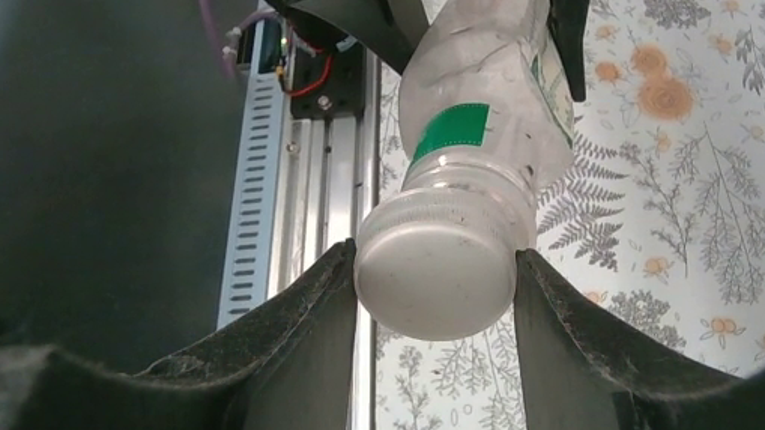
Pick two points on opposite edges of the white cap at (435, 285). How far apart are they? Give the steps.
Real span ≈ 4.0 cm
Edge pixels: (435, 188), (435, 340)
Span in the image = 340 - 188 = 152 px
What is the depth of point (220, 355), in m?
0.079
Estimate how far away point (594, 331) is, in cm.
9.1
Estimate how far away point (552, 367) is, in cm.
9.7
